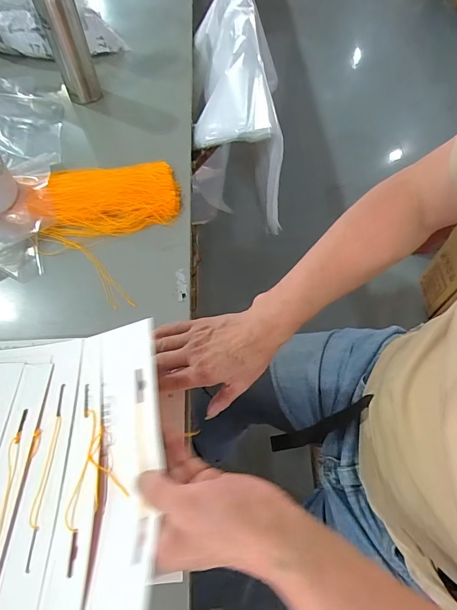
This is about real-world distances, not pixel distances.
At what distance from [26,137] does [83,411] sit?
0.551m

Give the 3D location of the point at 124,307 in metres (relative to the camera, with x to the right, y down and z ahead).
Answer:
(-0.138, 0.004, 0.475)

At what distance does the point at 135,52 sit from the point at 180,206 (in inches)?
19.33

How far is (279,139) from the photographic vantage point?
57.2 cm

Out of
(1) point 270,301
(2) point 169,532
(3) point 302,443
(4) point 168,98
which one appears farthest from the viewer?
(4) point 168,98

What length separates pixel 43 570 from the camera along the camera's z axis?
0.896 ft

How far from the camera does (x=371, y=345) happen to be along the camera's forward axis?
0.502 metres

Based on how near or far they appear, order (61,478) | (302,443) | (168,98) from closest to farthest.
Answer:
(61,478) → (302,443) → (168,98)

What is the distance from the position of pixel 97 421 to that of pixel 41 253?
30.5 cm

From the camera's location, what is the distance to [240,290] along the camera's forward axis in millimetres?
2055

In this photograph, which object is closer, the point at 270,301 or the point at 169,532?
the point at 169,532

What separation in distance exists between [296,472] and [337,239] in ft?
2.854

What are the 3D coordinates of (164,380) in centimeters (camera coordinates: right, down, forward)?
(-6.6, 7.8, 36.4)

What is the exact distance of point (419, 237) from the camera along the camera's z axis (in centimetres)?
36.3

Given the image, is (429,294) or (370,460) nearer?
(370,460)

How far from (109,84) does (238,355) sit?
2.098 feet

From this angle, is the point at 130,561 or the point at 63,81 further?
the point at 63,81

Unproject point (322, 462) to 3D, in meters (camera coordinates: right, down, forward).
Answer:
(0.124, 0.208, 0.461)

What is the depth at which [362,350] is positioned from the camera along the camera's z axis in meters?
0.503

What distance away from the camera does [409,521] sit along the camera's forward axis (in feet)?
1.053

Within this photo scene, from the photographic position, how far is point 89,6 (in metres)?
0.756

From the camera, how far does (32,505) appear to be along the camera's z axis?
300 mm

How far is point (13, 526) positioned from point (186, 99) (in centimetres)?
69.7
